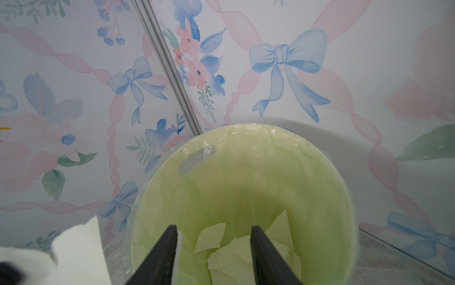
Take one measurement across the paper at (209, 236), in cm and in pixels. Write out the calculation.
Real size ~ 5.1 cm
Endpoints: (207, 227), (212, 248)
Size in pixels = sqrt((212 - 207)**2 + (248 - 227)**2) = 22 px
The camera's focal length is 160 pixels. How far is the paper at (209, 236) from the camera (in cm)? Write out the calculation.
Distance from the camera = focal length * real size / size in pixels = 160 * 5.1 / 22 = 37.1 cm
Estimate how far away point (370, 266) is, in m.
0.331
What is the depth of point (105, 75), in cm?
45.8
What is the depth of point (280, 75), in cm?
32.7
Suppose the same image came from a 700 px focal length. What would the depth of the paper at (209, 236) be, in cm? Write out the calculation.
Distance from the camera = focal length * real size / size in pixels = 700 * 5.1 / 22 = 162.3 cm
